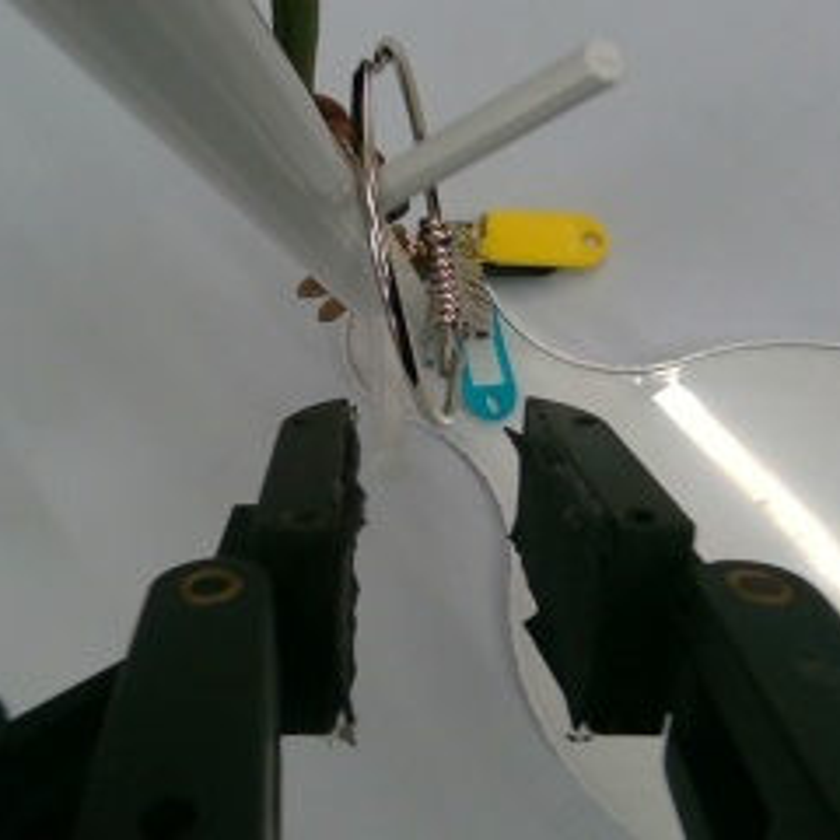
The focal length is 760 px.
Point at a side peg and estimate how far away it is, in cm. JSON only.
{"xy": [498, 113], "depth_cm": 11.9}
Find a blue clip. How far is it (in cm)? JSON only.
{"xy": [484, 383], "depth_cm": 26.1}
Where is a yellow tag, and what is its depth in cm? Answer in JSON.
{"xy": [540, 243], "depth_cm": 25.5}
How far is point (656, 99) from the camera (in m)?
0.264
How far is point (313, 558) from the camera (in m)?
0.075
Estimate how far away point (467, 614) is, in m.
0.266
